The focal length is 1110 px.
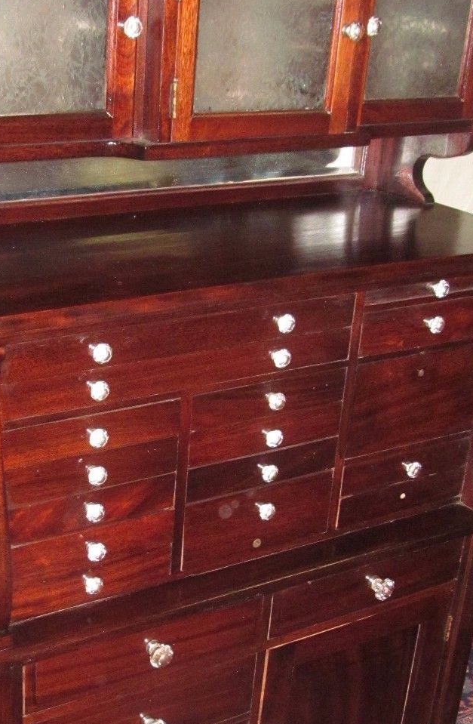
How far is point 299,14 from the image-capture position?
1833mm

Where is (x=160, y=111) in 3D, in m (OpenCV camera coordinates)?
(-0.12, -0.38, 1.70)

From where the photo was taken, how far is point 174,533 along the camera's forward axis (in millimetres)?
1797

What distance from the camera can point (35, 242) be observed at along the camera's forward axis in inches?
70.9

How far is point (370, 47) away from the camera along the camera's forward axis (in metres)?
1.94

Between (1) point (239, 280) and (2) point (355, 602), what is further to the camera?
(2) point (355, 602)

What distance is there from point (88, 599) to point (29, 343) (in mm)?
454

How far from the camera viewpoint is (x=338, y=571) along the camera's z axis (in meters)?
2.02

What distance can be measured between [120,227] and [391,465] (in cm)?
66

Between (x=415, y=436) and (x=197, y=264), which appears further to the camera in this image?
(x=415, y=436)

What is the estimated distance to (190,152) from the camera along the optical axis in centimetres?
176

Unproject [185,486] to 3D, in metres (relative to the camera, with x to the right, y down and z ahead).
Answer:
(-0.08, 0.20, 1.77)

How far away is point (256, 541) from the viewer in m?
1.91

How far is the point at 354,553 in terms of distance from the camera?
202 centimetres

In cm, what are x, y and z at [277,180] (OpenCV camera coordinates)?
(8, -35, 219)

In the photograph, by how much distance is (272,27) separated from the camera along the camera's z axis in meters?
1.81

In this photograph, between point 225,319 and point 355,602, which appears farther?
point 355,602

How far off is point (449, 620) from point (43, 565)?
98cm

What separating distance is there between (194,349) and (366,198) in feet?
2.40

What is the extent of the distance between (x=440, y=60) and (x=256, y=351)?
2.26 feet

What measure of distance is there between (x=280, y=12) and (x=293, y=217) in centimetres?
40
